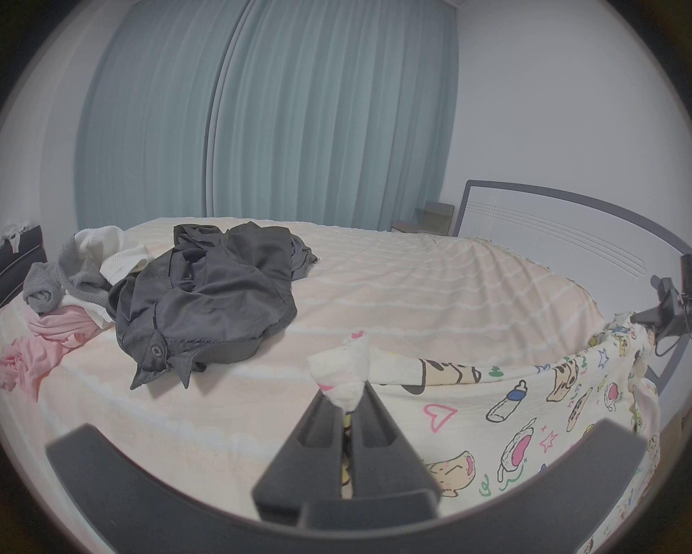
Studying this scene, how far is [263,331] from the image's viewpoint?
0.620ft

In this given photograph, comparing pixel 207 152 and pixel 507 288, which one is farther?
pixel 207 152

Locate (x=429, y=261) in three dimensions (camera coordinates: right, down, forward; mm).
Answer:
(304, -56, 636)

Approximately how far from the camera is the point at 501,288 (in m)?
0.429

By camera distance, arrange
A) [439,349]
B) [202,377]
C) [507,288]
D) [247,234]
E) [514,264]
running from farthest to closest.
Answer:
1. [514,264]
2. [507,288]
3. [247,234]
4. [439,349]
5. [202,377]

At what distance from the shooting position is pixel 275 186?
3.700ft

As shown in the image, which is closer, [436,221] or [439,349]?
[439,349]

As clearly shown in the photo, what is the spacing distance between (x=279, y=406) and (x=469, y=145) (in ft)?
5.534

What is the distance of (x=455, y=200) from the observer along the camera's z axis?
1219mm

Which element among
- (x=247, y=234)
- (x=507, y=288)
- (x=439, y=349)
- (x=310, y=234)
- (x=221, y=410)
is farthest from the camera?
(x=310, y=234)

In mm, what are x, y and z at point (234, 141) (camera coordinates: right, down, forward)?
(-711, -872, 932)

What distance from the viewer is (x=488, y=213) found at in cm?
91.4

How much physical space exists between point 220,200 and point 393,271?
123.1 centimetres

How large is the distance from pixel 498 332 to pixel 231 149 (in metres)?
1.539

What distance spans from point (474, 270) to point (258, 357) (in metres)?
0.621

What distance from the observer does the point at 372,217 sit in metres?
1.382

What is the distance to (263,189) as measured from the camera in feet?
3.659

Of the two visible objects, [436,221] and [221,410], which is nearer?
[221,410]

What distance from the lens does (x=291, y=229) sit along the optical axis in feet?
2.706

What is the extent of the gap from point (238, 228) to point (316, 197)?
99.6 centimetres

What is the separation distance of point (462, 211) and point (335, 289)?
1.221 m

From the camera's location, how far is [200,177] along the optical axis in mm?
951

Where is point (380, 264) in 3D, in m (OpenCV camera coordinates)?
(0.105, -0.035, 0.543)
